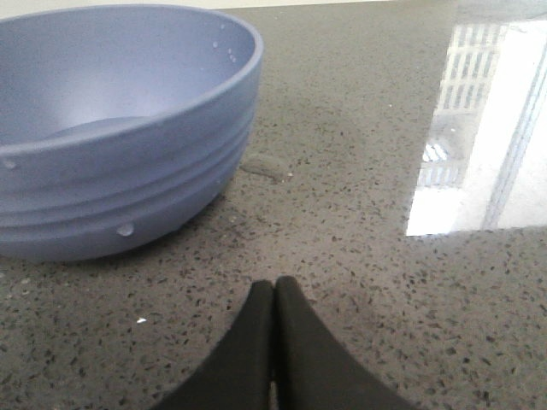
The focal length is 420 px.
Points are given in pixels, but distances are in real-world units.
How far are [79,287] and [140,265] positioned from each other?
0.078 ft

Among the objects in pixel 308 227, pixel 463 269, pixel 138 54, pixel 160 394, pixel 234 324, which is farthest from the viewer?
pixel 138 54

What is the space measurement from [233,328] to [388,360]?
0.240ft

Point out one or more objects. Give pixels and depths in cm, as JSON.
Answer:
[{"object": "bowl wall", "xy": [125, 229], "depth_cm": 14.3}, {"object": "light blue ribbed bowl", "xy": [111, 129], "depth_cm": 11.4}]

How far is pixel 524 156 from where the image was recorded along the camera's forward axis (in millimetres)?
235

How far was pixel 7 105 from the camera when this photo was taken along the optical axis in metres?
0.218

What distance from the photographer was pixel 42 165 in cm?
11.2

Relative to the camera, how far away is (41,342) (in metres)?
0.146

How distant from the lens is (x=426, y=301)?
0.157 metres

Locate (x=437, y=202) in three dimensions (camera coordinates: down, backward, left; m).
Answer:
(0.003, -0.204, -0.078)

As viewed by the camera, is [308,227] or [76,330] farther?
[308,227]

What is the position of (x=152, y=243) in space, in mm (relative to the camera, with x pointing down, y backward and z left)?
(21, -183, 54)

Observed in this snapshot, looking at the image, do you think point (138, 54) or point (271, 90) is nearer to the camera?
point (138, 54)

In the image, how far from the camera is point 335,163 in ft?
0.764

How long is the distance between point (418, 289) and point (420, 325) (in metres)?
0.017

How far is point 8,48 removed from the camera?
0.219 meters

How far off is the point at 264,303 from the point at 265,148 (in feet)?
0.524

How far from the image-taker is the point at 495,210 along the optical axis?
199 millimetres
